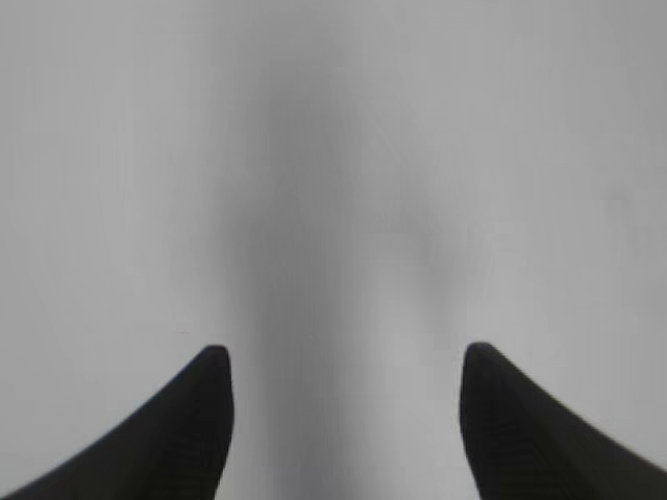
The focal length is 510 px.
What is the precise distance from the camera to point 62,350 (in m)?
0.308

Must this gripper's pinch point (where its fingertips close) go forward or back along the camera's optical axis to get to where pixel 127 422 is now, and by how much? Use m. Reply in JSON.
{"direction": "back", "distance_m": 0.033}

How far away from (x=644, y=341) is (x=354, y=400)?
0.480ft

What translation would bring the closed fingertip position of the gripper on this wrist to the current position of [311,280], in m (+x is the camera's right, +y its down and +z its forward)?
(-0.015, -0.009, 0.163)

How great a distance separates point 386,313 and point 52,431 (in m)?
0.210

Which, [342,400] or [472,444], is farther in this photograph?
[342,400]

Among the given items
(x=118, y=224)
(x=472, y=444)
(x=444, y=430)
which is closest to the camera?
(x=472, y=444)

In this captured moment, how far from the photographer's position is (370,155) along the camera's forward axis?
0.282m

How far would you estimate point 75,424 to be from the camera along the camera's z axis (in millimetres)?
302

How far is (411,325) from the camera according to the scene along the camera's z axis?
0.891 feet

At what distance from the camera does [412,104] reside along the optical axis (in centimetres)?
28.0

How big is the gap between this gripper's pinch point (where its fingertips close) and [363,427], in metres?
0.168

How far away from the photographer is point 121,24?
320 mm

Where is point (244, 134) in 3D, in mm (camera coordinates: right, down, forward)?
(-52, -57, 297)

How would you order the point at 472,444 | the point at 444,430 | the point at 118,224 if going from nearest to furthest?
the point at 472,444
the point at 444,430
the point at 118,224

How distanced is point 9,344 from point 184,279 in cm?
11.9

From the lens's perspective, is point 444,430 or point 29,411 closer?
point 444,430

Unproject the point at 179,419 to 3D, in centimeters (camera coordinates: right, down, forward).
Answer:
(-2.6, 3.2, 8.7)

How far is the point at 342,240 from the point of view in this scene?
28.2cm

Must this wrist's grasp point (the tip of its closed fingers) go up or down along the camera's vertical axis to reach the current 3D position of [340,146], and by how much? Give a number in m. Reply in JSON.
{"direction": "up", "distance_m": 0.084}

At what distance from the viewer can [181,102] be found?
0.307 meters

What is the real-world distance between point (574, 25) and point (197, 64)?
0.687ft

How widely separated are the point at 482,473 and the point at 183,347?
221mm

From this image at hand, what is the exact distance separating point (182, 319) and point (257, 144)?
0.110m

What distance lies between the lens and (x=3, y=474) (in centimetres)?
30.9

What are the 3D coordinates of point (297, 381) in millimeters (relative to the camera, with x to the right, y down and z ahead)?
(-20, 81, 281)
